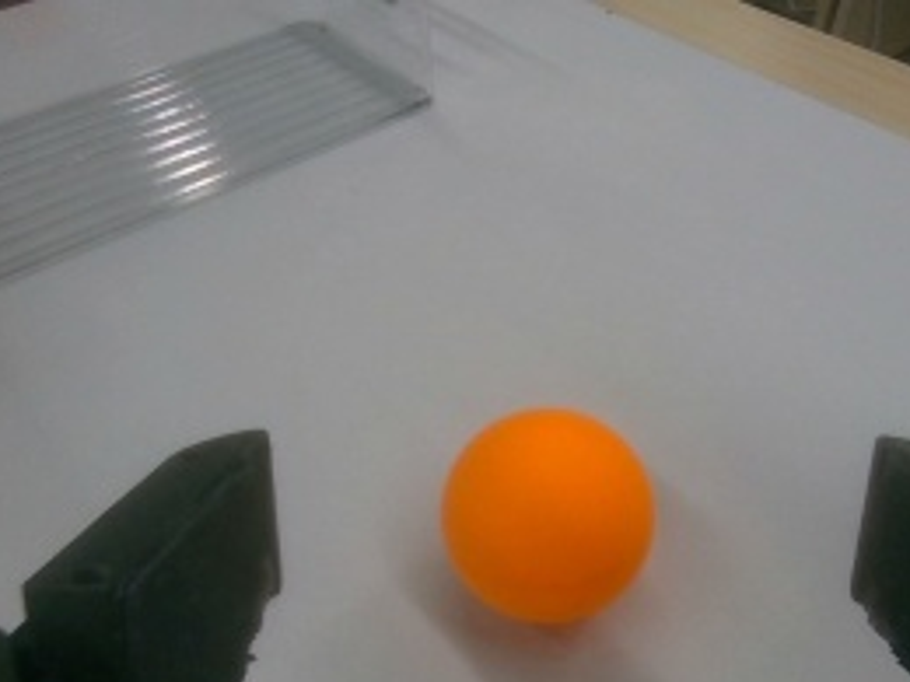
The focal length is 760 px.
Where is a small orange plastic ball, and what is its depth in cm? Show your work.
Location: (547, 512)
Edges: (547, 410), (547, 624)
Size in the image = 624 − 410 = 214 px
True size ≈ 3.9 cm
Distance from the camera = focal length × true size / size in the image = 760 × 3.9 / 214 = 13.9 cm
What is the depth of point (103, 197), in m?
0.251
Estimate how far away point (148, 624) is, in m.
0.064
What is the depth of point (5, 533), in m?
0.171
